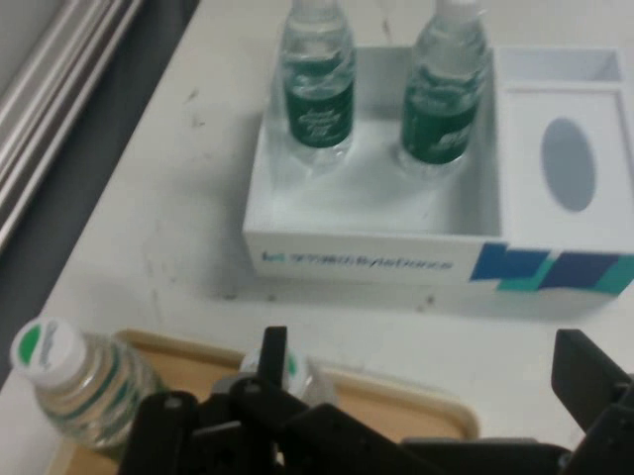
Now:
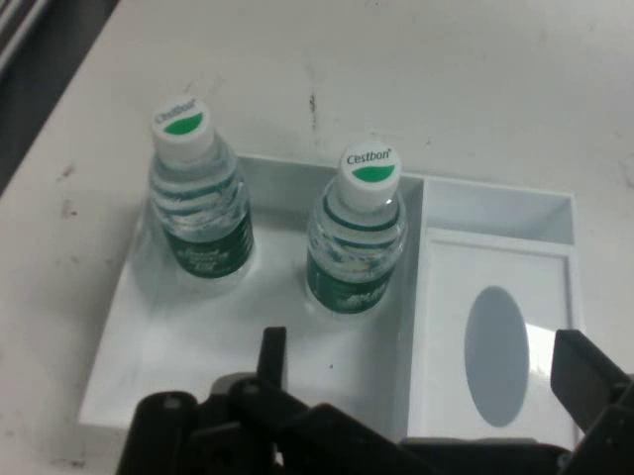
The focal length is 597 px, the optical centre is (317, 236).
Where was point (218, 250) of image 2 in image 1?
[333, 110]
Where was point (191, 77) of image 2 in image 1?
[281, 19]
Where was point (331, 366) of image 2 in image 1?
[425, 216]
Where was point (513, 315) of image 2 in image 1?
[579, 137]
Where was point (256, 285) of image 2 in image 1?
[356, 162]
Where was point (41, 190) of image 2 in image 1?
[173, 110]
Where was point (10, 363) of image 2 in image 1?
[167, 231]
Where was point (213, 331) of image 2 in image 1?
[325, 197]
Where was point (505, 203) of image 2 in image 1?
[562, 65]
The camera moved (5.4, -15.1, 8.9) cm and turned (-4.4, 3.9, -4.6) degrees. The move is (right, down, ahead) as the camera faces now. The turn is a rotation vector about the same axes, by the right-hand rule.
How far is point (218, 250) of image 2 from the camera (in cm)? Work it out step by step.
In image 1: (333, 110)
Lens distortion: small
Without the rotation = (333, 110) rotated by (4.4, -3.9, 4.6) degrees = (304, 61)
Parallax in y = 61 − 250 = -189 px
Pixels from centre = 61 − 236 = -175 px
Depth = (focal length × move down − pixels from centre × move ahead) ÷ parallax = (597 × (-15.1) − (-175) × 8.9) ÷ (-189) = (-9014.7 − (-1557.5)) ÷ (-189) = -7457.2 ÷ (-189) = 39.5 cm
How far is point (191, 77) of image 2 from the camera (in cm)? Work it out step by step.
In image 1: (281, 19)
Lens distortion: small
Without the rotation = (281, 19) rotated by (4.4, -3.9, 4.6) degrees = (258, -40)
Parallax in y = -40 − 77 = -117 px
Pixels from centre = -40 − 236 = -276 px
Depth = (focal length × move down − pixels from centre × move ahead) ÷ parallax = (597 × (-15.1) − (-276) × 8.9) ÷ (-117) = (-9014.7 − (-2456.4)) ÷ (-117) = -6558.3 ÷ (-117) = 56.1 cm
